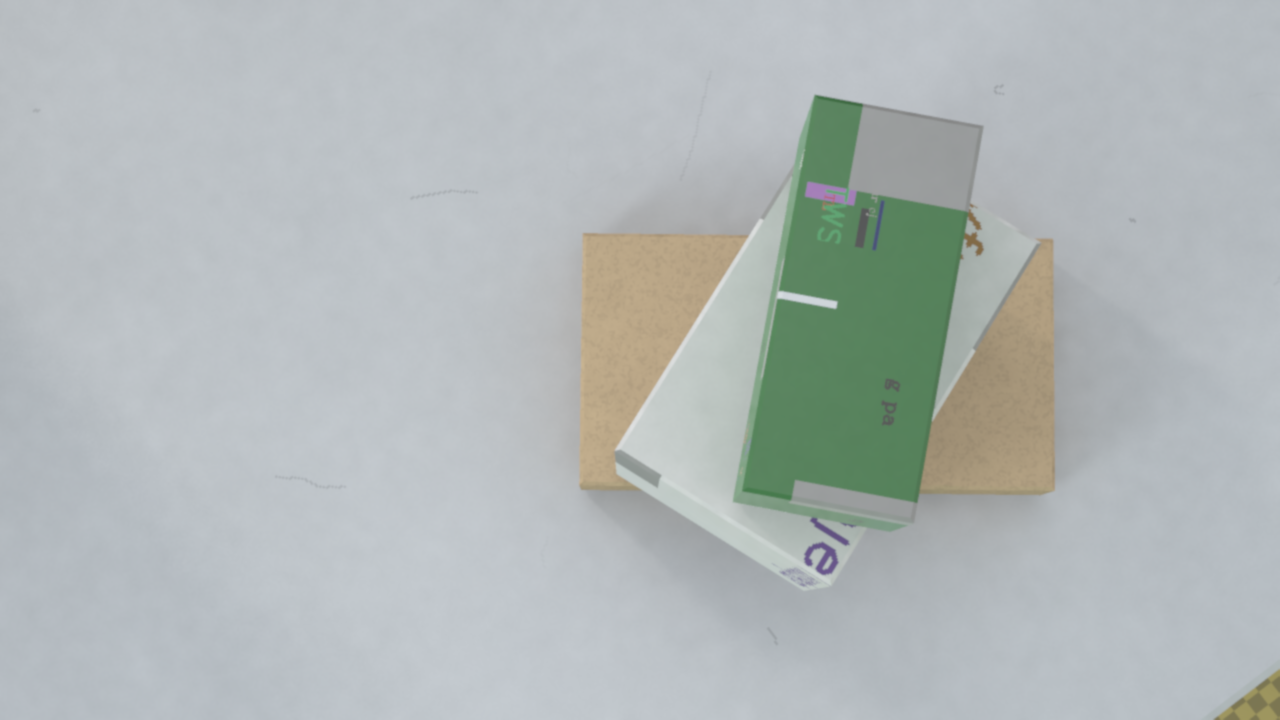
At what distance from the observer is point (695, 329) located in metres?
0.451

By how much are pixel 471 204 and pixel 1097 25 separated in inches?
5.84

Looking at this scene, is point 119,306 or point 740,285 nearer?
point 740,285

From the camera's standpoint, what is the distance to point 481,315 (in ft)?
1.787

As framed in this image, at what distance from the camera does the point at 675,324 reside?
0.524 m

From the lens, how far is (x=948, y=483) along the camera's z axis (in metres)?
0.521

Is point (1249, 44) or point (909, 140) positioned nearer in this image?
point (909, 140)

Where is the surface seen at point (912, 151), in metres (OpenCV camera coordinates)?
(0.047, -0.036, 0.414)

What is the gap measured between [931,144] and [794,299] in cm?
3.6

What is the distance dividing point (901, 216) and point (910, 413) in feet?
0.111

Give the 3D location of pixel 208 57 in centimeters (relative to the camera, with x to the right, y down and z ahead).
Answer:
(-9.8, -6.9, 55.1)

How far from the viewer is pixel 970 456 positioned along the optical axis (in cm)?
52.2

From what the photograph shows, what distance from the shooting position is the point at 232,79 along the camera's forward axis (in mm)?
550

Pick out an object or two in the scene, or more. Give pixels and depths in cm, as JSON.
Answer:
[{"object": "box", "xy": [858, 315], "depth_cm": 41.1}]

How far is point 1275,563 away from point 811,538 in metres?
0.144

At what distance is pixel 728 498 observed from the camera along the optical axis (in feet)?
1.467

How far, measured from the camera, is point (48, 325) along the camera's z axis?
544 mm
